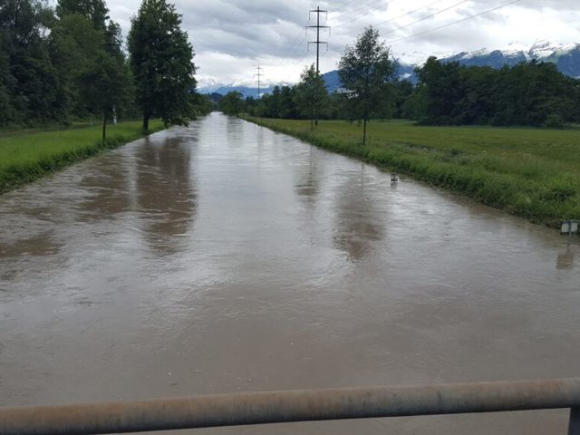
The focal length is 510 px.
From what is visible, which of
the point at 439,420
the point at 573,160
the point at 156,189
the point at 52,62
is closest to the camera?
the point at 439,420

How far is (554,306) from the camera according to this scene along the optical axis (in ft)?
20.3

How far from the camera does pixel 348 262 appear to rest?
26.0 ft

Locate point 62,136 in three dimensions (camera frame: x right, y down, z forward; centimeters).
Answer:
(-1276, -455, 2892)

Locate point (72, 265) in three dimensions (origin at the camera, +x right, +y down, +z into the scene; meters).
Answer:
(-3.15, 0.69, 7.49)

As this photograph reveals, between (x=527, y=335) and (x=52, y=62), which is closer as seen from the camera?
(x=527, y=335)

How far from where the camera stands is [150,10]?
44.2 metres

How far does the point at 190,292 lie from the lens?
6.42 metres

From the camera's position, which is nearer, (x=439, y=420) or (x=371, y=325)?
(x=439, y=420)

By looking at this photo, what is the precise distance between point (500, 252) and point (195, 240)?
5368 millimetres

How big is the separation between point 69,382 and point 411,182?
14.8 m

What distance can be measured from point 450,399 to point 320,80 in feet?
176

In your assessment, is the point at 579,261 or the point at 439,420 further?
the point at 579,261

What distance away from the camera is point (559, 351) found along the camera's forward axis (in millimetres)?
4956

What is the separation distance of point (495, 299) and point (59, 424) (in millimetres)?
5932

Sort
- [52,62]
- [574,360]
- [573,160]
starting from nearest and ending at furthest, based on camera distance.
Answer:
[574,360], [573,160], [52,62]

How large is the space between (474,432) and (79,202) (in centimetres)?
1131

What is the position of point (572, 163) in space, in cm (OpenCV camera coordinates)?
(1379, -263, 2443)

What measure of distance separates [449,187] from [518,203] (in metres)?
3.74

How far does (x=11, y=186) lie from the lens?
14.4 m

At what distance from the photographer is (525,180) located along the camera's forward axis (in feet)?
45.9

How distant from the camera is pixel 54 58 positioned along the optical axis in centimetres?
5834

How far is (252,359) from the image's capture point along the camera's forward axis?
15.4 ft
